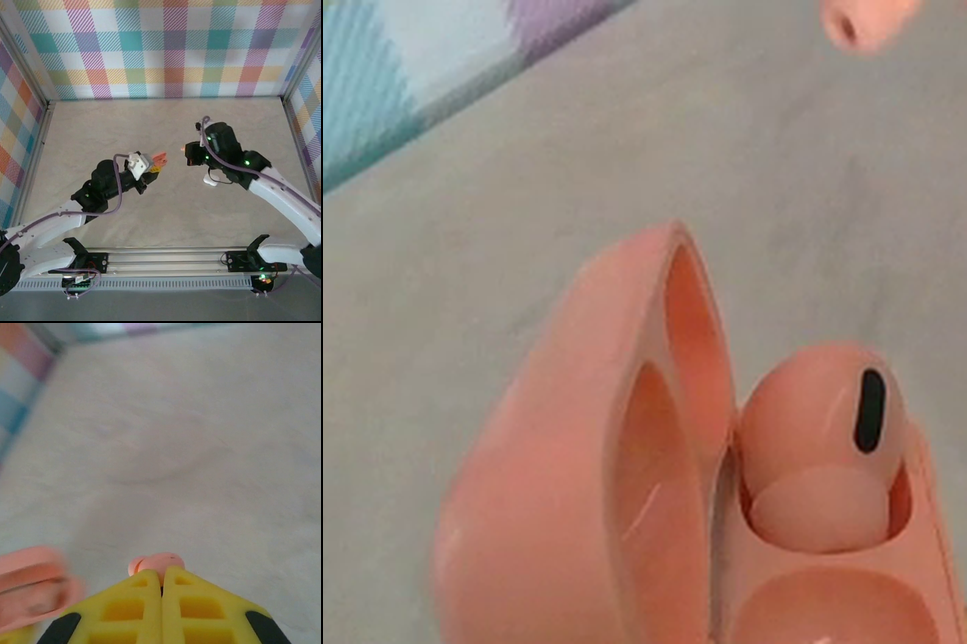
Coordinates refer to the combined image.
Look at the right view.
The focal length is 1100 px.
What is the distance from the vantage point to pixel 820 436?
3.69 inches

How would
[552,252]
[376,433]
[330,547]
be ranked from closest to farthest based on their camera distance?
[330,547]
[376,433]
[552,252]

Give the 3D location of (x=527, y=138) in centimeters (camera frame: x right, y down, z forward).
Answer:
(-6.5, -10.5, 63.4)

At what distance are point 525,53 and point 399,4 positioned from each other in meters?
0.10

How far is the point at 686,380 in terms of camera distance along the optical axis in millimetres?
102

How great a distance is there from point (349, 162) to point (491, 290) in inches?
7.53

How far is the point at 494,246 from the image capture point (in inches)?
21.95

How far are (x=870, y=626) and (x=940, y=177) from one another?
474 millimetres

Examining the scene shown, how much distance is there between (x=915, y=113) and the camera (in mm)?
576

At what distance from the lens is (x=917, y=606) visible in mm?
79

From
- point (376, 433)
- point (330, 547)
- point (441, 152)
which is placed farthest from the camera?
point (441, 152)

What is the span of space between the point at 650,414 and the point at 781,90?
0.56m

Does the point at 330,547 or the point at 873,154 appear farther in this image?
the point at 873,154

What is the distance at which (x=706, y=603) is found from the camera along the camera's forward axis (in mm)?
79

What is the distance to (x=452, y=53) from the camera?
2.297 feet

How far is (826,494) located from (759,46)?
0.61 metres

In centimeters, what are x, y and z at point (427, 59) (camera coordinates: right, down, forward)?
(-13.1, -16.1, 69.0)

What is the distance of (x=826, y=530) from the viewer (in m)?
0.09

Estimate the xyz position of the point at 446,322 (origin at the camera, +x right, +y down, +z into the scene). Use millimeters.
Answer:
(-88, -1, 518)

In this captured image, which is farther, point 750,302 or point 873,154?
point 873,154

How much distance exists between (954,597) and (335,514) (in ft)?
1.27

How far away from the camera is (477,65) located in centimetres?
71.7
